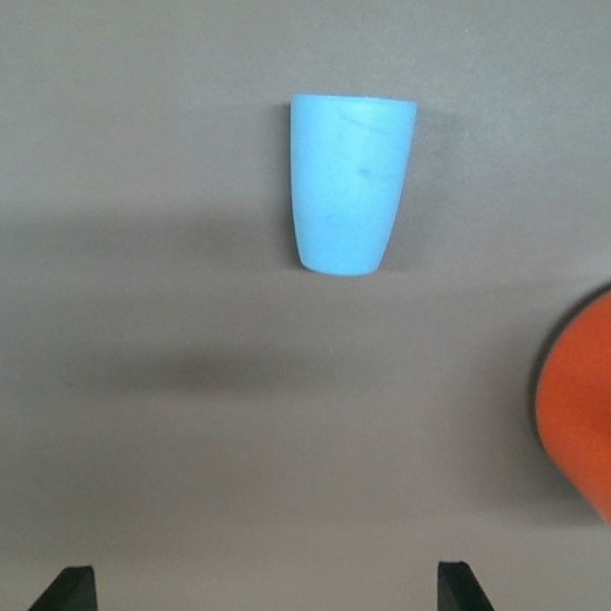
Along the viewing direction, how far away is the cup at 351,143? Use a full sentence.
The cup at 351,143 has a depth from the camera of 32.7cm.

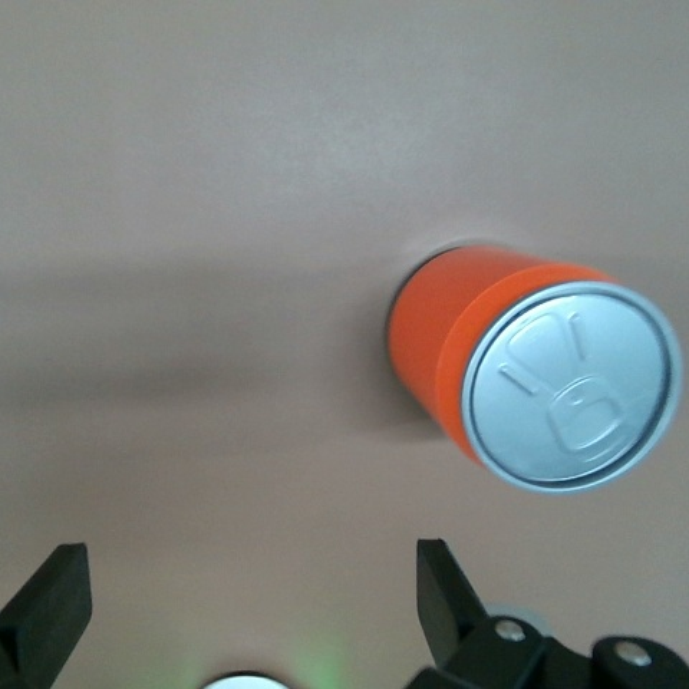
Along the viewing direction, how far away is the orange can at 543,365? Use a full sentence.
The orange can at 543,365 has a depth from the camera of 40.1cm.

